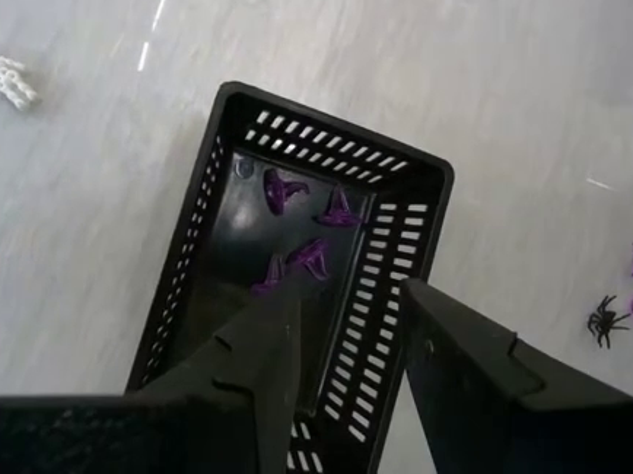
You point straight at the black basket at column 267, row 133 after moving 1.2 inches left and 0.6 inches up.
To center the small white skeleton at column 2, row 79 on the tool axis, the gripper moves 5.7 inches left and 1.6 inches up.
